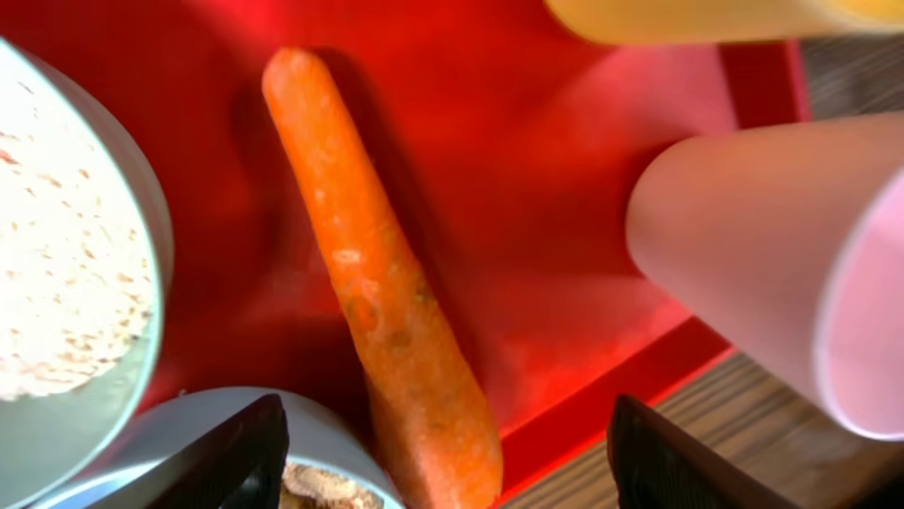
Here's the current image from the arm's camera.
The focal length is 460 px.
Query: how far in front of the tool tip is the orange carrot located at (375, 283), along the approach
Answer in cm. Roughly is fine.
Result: 4 centimetres
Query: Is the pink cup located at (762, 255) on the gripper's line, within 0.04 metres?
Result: No
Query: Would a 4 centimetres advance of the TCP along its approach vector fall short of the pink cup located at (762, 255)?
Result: No
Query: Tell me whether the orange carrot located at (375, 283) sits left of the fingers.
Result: Yes
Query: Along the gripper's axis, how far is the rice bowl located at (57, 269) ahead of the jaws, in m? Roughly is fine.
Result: 0.04 metres
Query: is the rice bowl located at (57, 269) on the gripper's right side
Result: No
